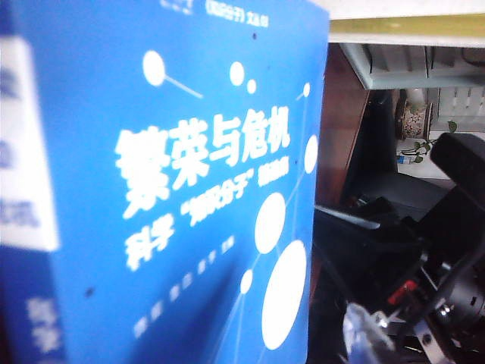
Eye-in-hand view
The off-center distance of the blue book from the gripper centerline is 0.5 inches to the left.
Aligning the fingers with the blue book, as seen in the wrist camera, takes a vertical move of 2.0 inches up.
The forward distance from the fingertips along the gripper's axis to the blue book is 0.8 inches.
